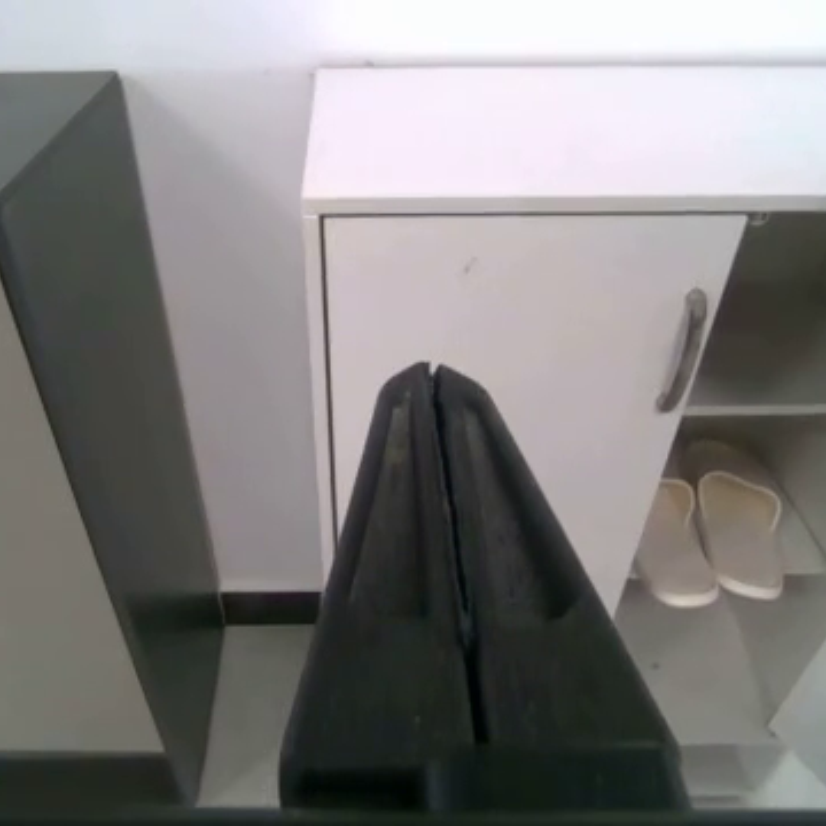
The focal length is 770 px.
If a portrait-mode effect kept the foreground crisp and blurred the background, which of the white slipper or the slim metal handle would end up sharper?
the slim metal handle

If the arm drove the camera straight at either of the slim metal handle or the white slipper at the same speed, which would leave more time to stop before impact?
the white slipper

